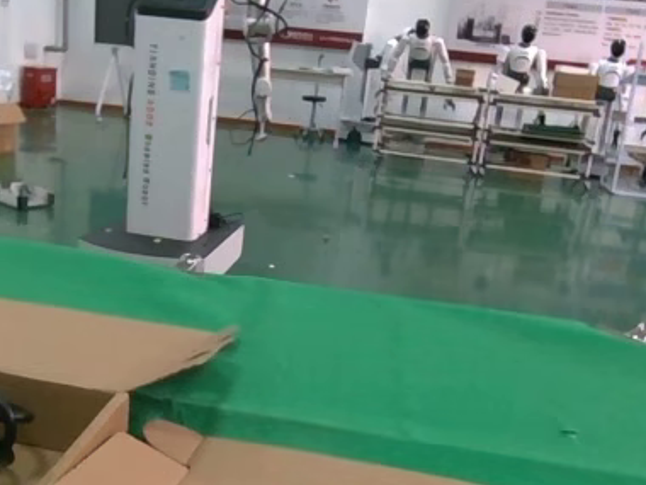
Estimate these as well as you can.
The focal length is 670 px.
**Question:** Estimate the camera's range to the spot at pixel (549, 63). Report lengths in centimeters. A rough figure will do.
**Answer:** 645

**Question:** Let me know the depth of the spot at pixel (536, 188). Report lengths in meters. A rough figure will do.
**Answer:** 5.80

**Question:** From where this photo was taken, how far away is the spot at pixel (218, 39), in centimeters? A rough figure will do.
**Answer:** 253

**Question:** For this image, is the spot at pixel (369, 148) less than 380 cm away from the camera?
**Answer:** Nope.

